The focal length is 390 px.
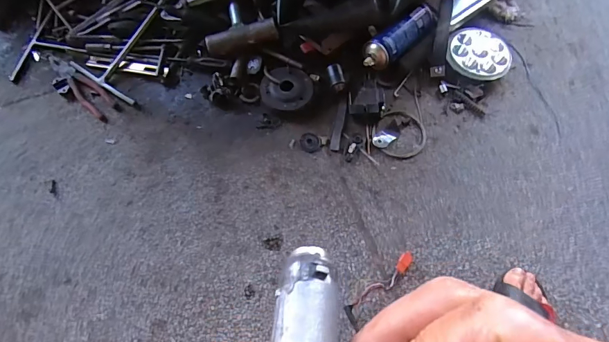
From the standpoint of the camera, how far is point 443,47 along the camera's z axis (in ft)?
2.562

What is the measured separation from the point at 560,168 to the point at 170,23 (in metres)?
0.814

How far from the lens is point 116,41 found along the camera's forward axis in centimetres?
79.0

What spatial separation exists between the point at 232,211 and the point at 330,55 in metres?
0.383

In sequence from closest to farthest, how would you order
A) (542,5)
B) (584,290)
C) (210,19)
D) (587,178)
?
(584,290) < (587,178) < (210,19) < (542,5)

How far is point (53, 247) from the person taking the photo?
645mm

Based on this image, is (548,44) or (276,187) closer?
(276,187)

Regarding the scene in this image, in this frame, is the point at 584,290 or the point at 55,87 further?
the point at 55,87

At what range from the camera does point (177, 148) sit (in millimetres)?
725

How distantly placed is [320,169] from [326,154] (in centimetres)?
3.5

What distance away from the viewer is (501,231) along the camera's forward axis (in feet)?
2.214

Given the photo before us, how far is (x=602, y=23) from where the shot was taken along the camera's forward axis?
0.876 m

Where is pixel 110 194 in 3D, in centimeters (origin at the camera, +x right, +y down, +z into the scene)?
(-34.7, 4.3, 68.5)

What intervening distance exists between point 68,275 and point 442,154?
0.684 meters

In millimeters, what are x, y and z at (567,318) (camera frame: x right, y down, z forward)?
(410, 230, 613)

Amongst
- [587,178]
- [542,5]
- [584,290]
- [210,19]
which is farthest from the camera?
[542,5]

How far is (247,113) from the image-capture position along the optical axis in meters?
0.756

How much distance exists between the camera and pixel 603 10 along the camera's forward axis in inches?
35.07

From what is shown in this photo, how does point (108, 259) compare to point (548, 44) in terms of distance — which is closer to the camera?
point (108, 259)

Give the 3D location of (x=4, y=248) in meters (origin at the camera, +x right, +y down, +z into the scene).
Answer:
(-0.504, 0.130, 0.641)

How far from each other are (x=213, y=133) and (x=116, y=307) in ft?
1.118

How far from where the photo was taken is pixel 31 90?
0.766 m

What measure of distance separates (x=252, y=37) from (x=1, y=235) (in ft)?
1.865
